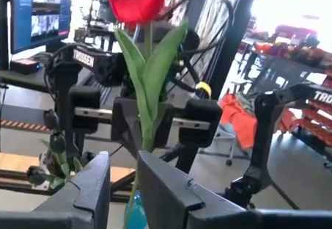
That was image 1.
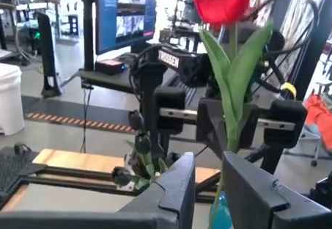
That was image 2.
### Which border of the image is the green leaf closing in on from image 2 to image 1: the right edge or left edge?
Left edge

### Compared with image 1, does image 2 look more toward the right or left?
Left

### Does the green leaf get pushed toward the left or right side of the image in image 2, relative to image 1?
Right

